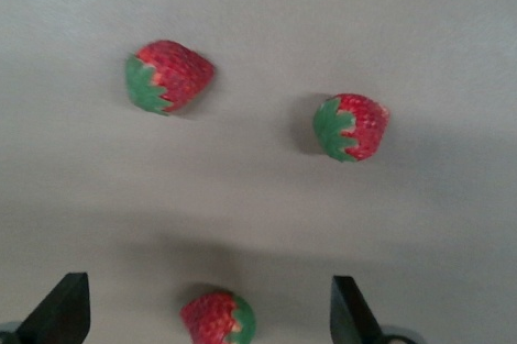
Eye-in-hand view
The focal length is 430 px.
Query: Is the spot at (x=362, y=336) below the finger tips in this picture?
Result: Yes.
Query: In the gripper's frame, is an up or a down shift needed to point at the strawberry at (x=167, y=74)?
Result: Up.
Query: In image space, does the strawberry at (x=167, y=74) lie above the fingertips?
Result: Yes.
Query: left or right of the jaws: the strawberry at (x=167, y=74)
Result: Left.
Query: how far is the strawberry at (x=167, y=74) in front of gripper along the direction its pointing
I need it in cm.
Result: Approximately 1.8 centimeters.
